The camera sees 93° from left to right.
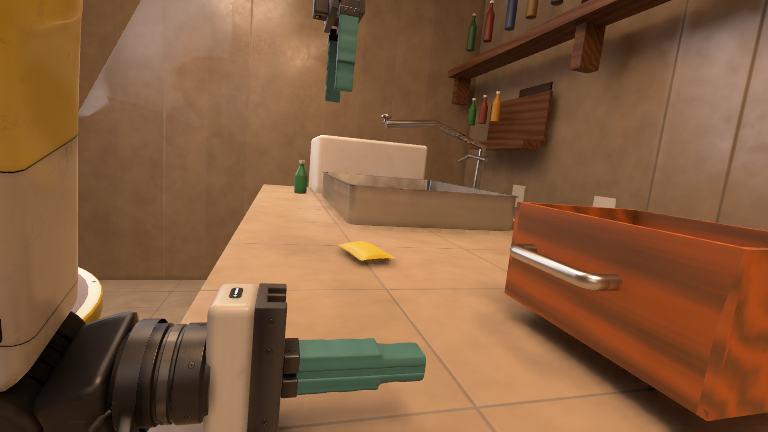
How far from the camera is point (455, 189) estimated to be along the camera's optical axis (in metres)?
1.81

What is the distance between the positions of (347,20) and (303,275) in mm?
409

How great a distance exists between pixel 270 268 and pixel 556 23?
2.05 metres

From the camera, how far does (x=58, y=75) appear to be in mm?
153

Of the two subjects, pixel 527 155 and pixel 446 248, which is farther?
pixel 527 155

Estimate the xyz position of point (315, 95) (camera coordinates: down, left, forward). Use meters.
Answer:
(-1.007, 0.572, 3.069)

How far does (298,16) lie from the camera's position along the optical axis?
293.7 cm

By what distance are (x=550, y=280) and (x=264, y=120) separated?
292.5 cm

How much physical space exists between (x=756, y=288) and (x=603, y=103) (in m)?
2.10

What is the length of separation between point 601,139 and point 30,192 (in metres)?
2.35

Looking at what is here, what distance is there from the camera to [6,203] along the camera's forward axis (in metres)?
0.14

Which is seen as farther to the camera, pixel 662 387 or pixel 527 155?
pixel 527 155

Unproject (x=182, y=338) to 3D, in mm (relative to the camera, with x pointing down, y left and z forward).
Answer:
(78, 129, 234)

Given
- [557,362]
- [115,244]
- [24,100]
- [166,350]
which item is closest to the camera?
[24,100]

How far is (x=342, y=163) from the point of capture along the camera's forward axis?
2.12 m

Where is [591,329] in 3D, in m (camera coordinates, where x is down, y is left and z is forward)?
(0.124, -0.227, 0.401)

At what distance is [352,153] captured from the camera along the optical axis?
2.12 m

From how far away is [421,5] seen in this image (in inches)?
125.05

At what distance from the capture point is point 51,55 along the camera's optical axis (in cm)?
14.5

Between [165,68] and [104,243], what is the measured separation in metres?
1.42

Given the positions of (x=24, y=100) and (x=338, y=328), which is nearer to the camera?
(x=24, y=100)

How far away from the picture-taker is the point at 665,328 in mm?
325

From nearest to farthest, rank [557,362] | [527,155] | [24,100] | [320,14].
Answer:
[24,100]
[557,362]
[320,14]
[527,155]
